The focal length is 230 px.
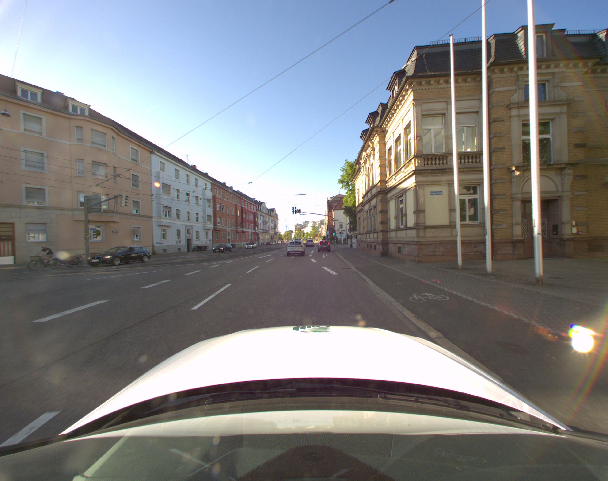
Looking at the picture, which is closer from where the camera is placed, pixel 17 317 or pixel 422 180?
pixel 17 317

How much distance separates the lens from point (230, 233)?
60179 mm

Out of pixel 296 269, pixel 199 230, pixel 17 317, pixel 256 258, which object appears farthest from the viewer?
pixel 199 230

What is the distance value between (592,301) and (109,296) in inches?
438

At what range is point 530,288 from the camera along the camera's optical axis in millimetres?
5593

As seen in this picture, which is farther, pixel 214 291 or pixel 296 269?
pixel 296 269

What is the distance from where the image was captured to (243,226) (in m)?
69.2

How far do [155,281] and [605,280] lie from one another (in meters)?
14.5

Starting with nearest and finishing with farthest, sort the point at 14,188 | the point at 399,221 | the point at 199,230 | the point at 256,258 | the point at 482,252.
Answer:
the point at 482,252
the point at 399,221
the point at 256,258
the point at 14,188
the point at 199,230

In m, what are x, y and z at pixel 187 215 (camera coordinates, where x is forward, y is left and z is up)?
(41.80, 22.14, 4.29)

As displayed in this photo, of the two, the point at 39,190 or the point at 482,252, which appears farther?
the point at 39,190

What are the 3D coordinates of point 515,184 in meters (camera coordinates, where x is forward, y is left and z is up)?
(11.72, -10.70, 2.77)

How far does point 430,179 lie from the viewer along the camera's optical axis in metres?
12.6

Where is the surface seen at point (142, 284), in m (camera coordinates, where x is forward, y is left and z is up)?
(8.12, 5.92, -1.58)

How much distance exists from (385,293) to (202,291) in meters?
5.33

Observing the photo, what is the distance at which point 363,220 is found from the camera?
83.1 ft

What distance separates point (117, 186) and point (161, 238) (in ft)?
32.0

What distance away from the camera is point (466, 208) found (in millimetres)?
12713

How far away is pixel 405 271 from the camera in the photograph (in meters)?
9.47

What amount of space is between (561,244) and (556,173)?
3.63 metres

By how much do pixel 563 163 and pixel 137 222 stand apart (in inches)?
1564

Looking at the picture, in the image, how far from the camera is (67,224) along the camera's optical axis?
23306 millimetres

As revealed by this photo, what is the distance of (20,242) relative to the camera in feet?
68.5
